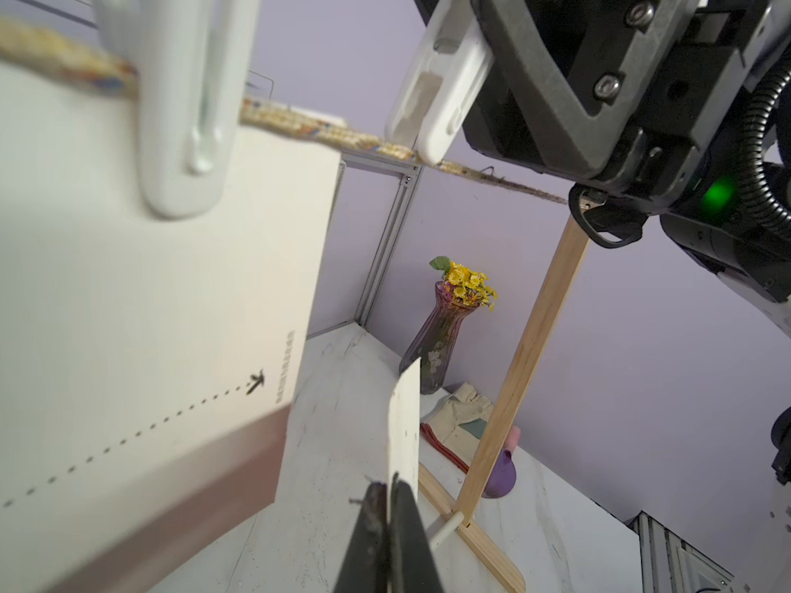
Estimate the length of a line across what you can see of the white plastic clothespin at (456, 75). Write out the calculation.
True span: about 2.2 cm
Edges: (414, 58), (481, 86)
Span in the image = sqrt((481 - 414)^2 + (86 - 58)^2) = 73 px
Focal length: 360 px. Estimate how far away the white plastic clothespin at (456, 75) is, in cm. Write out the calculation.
Distance from the camera = focal length * true span / span in the image = 360 * 2.2 / 73 = 10.8 cm
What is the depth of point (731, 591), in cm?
40.3
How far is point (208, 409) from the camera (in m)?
0.098
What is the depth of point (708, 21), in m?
0.126
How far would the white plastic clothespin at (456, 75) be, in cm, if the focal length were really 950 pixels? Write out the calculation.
Distance from the camera = focal length * true span / span in the image = 950 * 2.2 / 73 = 28.6 cm
